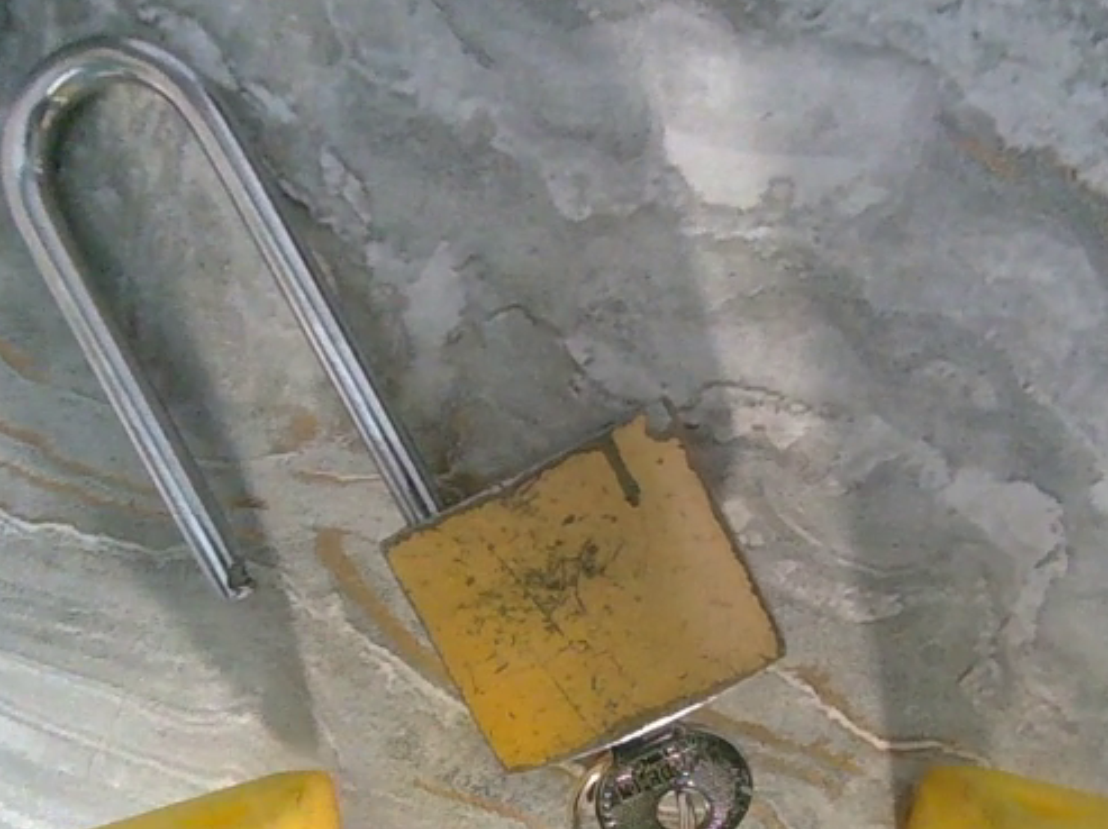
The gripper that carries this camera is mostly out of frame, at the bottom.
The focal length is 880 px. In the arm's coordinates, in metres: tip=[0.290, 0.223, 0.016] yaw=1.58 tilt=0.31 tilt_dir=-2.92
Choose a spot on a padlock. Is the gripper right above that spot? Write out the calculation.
Padlock: at (585, 596)
Where the gripper would land: (636, 808)
Error right in the picture ≈ -0.004 m
Error up in the picture ≈ 0.027 m
Picture right, in the arm's axes = (cos(yaw), sin(yaw)) = (cos(1.58), sin(1.58)) = (-0.009, 1.000)
Picture up, in the arm's axes = (-sin(yaw), cos(yaw)) = (-1.000, -0.009)
Move = error right * picture right + error up * picture up = -0.004 * (-0.009, 1.000) + 0.027 * (-1.000, -0.009) = (-0.027, -0.004) m
New position = tip + move = (0.290, 0.223) + (-0.027, -0.004) = (0.263, 0.219) m
Distance to move = sqrt((-0.027)^2 + (-0.004)^2) = 0.027 m
Lined up (within 0.02 m)? 0.027 >= 0.02, so no
